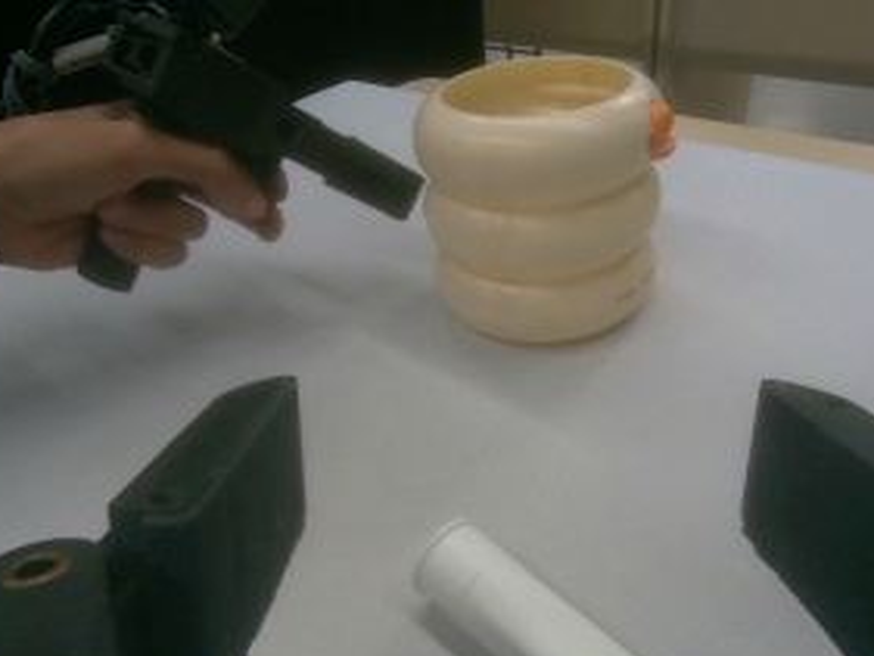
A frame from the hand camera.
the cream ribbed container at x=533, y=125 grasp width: 9.8 cm
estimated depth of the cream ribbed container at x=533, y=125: 24.4 cm
